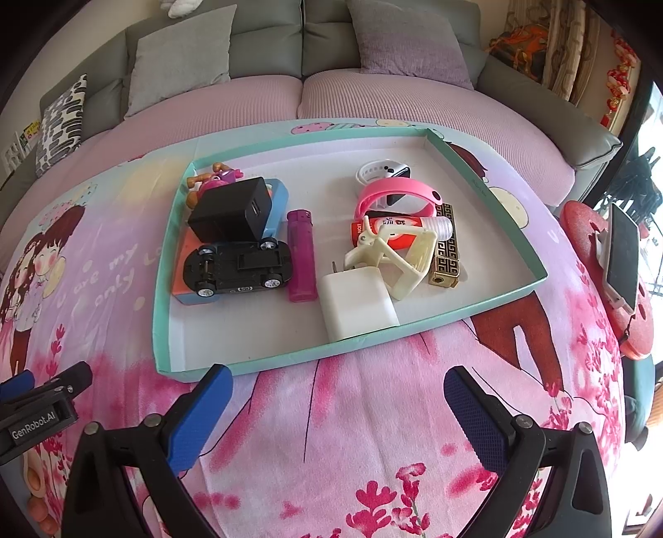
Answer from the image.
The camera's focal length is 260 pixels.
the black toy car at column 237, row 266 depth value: 15.3 cm
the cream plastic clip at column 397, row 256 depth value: 13.1 cm
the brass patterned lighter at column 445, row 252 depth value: 17.6 cm
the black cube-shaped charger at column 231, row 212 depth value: 14.6 cm
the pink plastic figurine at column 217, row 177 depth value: 19.3 cm
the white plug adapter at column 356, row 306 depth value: 14.4 cm
